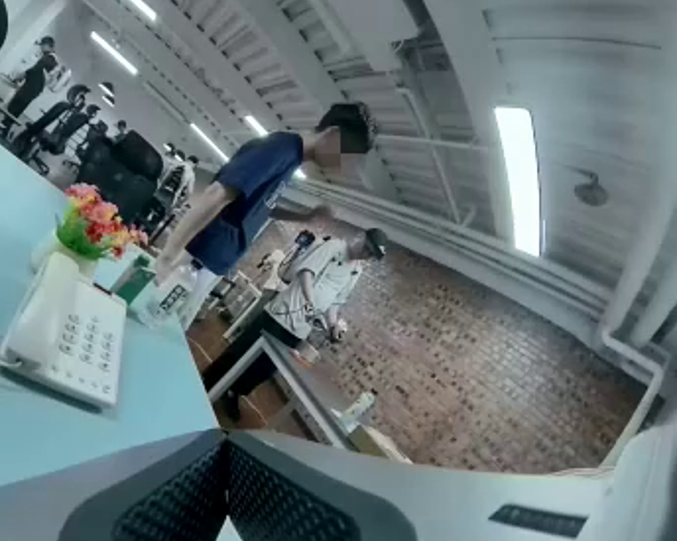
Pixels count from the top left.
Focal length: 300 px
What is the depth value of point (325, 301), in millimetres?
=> 2135
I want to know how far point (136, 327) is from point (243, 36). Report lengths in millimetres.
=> 3746
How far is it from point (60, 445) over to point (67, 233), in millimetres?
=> 355
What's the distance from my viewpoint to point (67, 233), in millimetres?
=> 360
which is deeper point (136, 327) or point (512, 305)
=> point (512, 305)
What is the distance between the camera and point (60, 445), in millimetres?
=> 188
